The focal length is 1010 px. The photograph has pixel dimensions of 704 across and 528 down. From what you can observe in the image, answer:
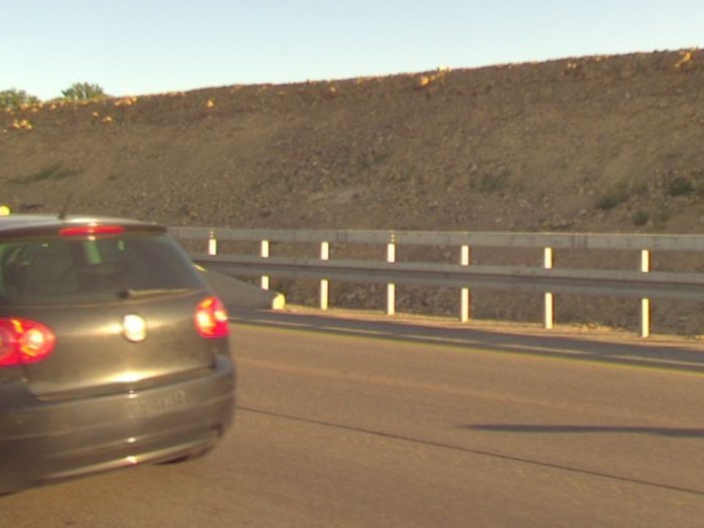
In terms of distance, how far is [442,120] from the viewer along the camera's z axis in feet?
80.3

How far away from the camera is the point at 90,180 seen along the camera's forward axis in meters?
30.8

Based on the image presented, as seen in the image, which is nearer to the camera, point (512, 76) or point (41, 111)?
point (512, 76)

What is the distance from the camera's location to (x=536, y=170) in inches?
820

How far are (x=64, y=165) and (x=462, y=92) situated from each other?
14.3m

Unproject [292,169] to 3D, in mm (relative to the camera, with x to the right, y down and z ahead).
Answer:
(-1516, -2368, 25891)

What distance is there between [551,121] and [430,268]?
4.32 m

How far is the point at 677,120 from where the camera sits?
20.1 meters

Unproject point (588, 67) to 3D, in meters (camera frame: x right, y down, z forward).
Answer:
(5.66, -4.55, 23.73)

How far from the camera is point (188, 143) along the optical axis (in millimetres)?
30230

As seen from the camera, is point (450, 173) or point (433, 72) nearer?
point (450, 173)

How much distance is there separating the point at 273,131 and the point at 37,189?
8.46 metres

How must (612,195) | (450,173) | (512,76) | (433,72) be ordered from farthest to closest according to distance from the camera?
(433,72) → (512,76) → (450,173) → (612,195)

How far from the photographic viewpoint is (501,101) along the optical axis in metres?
23.7

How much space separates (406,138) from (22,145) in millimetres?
17813

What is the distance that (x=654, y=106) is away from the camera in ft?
68.5

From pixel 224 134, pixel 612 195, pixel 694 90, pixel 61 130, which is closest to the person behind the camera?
pixel 612 195

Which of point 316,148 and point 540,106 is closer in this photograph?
point 540,106

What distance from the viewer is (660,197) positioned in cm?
1726

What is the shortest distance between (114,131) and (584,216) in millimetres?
19921

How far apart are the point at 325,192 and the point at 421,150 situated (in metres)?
2.44

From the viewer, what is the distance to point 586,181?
19.6m

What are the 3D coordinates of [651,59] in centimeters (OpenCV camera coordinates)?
(691, -458, 2283)
